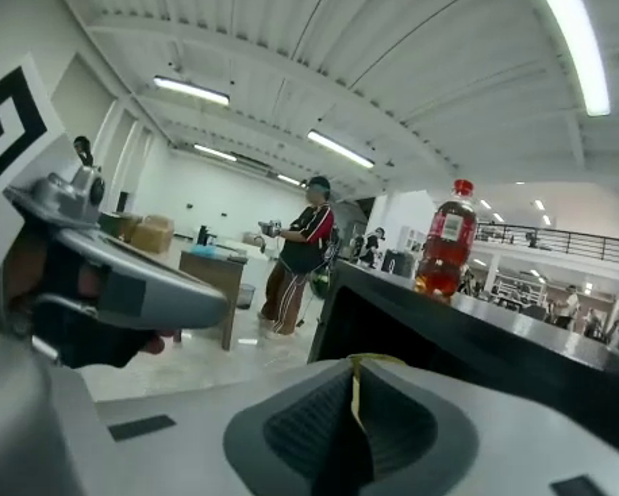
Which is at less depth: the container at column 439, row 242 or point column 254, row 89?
It looks like the container at column 439, row 242 is nearer.
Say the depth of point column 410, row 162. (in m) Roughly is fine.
About 3.09 meters from the camera.
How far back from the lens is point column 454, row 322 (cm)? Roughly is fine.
Estimated at 12 centimeters.
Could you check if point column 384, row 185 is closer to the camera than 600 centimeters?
yes
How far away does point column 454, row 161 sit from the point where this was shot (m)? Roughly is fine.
Maybe 2.46 meters.
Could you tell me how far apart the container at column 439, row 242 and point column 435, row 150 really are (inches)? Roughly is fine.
Straight line: 122 inches.
